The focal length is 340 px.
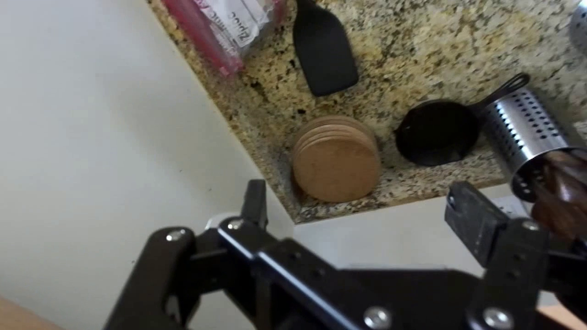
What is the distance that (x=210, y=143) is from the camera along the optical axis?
54.6 cm

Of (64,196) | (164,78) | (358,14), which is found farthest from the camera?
(358,14)

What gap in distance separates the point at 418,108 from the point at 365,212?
24.3 cm

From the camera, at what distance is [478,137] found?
25.80 inches

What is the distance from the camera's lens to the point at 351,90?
2.130 feet

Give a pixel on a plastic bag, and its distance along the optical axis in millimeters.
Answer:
[229, 27], 515 millimeters

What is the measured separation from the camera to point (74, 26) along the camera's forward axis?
369 millimetres

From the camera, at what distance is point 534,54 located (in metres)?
0.570

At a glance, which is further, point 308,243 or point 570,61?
point 308,243

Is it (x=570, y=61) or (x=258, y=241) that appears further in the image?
(x=570, y=61)

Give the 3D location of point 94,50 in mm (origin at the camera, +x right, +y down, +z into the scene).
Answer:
(-230, -132, 384)

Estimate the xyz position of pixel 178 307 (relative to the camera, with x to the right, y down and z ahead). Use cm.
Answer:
(-3.0, 3.7, 8.6)

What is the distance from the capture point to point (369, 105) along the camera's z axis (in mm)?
666

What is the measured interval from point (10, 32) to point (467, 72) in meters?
0.641

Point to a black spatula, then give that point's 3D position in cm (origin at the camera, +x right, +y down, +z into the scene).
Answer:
[323, 51], at (5.0, -20.2, 59.3)

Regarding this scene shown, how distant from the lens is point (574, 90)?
60.2 centimetres

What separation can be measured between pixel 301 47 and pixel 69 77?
14.49 inches

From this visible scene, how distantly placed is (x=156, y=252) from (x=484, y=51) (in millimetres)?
640

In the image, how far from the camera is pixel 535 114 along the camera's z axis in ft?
1.789

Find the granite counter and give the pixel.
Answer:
(412, 51)
